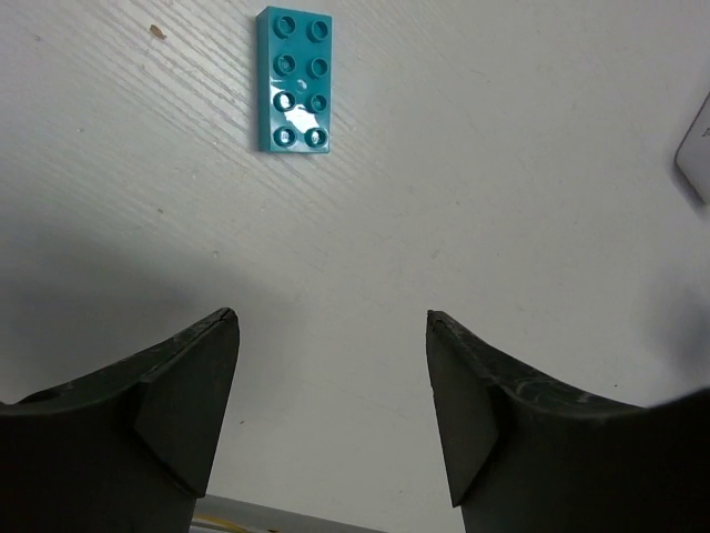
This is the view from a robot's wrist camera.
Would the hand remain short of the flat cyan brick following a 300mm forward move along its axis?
no
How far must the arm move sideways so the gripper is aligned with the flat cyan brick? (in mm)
left: 19mm
